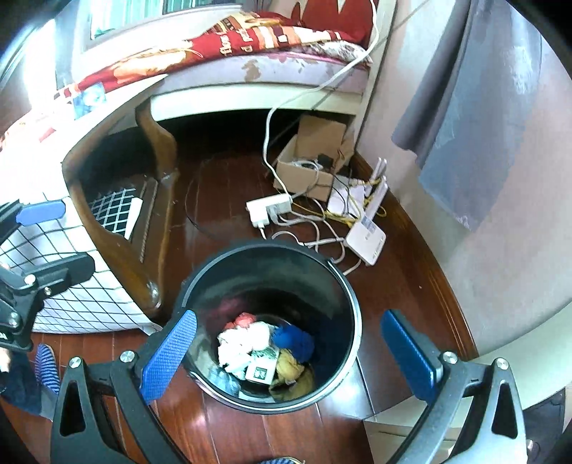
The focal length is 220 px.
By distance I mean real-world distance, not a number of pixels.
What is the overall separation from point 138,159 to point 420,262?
1.093 metres

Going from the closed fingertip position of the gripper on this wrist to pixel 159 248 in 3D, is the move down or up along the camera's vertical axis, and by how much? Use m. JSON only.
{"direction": "up", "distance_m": 0.031}

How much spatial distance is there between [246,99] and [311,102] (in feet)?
0.792

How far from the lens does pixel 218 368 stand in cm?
32.9

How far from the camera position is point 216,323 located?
0.383 meters

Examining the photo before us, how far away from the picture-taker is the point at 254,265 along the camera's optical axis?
1.162ft

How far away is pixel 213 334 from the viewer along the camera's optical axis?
36.9cm

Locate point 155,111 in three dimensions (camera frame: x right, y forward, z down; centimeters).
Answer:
(-44.7, 52.8, -45.3)

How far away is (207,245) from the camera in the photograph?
0.607 m

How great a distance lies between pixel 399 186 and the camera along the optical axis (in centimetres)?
69.1

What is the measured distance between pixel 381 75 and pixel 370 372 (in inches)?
38.84

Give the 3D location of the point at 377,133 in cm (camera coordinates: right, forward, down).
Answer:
(35.1, 73.6, -44.6)

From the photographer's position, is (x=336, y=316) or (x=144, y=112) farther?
(x=144, y=112)

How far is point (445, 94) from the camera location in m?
0.278

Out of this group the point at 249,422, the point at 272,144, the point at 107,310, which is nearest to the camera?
the point at 107,310

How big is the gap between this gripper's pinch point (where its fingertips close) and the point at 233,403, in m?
0.155

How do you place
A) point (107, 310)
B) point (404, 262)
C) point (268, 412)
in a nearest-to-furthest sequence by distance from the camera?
point (268, 412), point (107, 310), point (404, 262)

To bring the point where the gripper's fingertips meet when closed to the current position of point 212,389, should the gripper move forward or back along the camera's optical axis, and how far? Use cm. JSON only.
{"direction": "forward", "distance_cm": 6.1}

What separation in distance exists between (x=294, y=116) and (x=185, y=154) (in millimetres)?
539

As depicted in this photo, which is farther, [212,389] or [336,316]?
[336,316]

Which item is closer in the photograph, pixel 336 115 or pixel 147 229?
pixel 147 229

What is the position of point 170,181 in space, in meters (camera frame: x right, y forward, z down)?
(-0.391, 0.628, -0.215)

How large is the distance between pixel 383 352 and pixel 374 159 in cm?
71.3

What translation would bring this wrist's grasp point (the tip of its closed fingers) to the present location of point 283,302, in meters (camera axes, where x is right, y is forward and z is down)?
(-0.012, 0.312, 0.080)

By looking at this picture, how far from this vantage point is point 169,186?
612 mm

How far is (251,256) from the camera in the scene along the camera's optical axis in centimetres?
33.3

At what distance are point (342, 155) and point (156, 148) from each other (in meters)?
0.630
